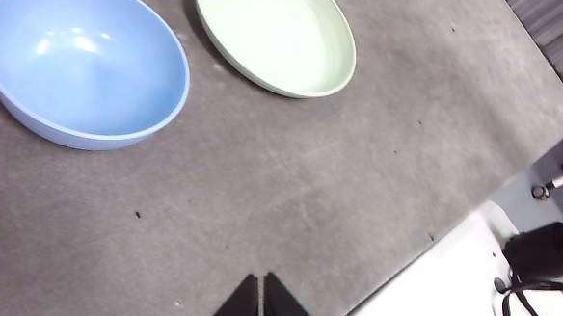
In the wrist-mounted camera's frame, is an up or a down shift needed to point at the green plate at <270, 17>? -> Up, toward the green plate at <270, 17>.
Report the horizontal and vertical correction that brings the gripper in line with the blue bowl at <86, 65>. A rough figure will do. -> Move 6 inches to the left and 1 inch up to align with the blue bowl at <86, 65>.
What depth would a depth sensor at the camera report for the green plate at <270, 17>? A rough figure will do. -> That's 20 inches.
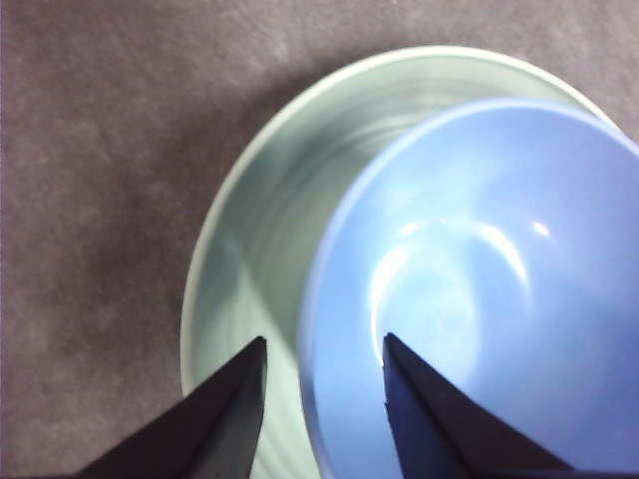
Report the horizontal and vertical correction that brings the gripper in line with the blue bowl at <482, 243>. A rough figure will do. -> Move 2 inches to the right and 0 inches up to align with the blue bowl at <482, 243>.
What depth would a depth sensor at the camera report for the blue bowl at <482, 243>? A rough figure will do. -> That's 7 inches.
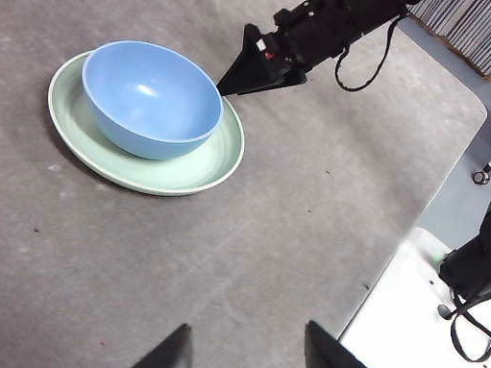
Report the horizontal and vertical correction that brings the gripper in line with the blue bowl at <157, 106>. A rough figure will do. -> Move 4 inches to the left and 1 inch up to align with the blue bowl at <157, 106>.
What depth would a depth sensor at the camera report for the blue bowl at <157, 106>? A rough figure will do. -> That's 19 inches.
